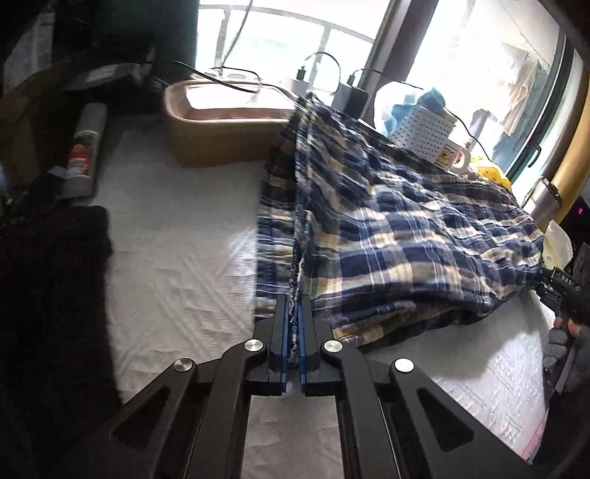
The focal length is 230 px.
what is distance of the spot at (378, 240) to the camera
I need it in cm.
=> 17.0 cm
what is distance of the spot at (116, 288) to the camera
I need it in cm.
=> 11.5 cm
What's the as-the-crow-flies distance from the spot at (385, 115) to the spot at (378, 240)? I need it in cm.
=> 26.5 cm
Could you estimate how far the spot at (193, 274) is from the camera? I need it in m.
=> 0.140 m
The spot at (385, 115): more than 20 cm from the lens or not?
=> yes
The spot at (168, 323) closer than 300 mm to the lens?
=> yes
